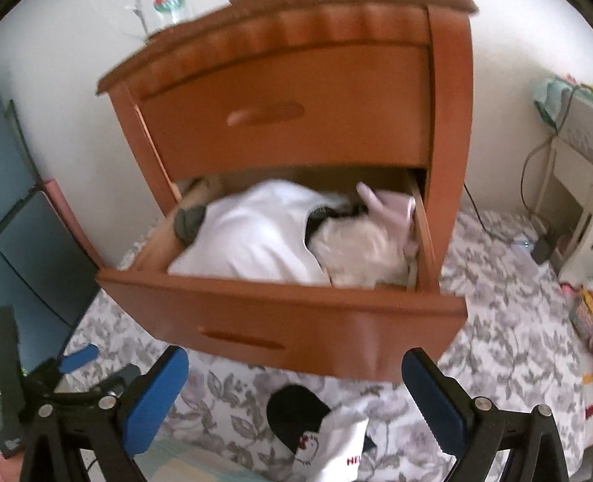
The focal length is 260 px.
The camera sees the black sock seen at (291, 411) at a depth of 12.9 in.
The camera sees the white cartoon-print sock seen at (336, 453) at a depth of 8.9 in.
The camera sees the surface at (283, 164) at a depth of 13.1 in.
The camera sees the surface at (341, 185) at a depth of 17.7 in.
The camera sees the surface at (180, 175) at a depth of 14.9 in.
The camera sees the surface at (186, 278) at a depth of 8.3 in.
